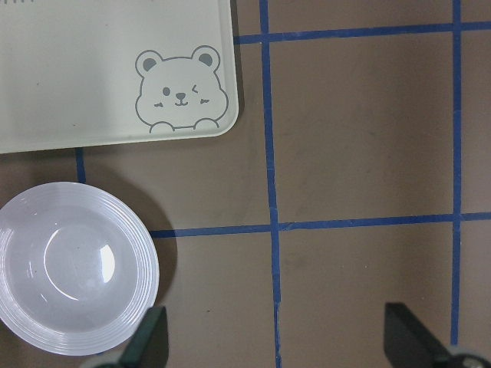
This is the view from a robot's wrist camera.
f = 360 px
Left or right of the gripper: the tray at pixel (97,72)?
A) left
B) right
A
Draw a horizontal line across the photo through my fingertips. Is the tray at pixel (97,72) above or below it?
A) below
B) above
B
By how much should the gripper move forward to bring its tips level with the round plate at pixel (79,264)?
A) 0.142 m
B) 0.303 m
B
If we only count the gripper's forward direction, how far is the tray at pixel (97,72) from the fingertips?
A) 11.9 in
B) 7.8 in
A
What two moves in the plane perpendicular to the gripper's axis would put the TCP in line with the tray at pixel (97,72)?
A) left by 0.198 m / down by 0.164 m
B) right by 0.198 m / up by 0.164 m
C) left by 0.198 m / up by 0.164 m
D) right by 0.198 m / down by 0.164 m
C
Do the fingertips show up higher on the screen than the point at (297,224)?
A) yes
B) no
B
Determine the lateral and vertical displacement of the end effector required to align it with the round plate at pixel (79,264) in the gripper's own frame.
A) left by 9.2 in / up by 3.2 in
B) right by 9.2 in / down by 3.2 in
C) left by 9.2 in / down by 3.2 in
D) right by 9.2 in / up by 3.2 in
C
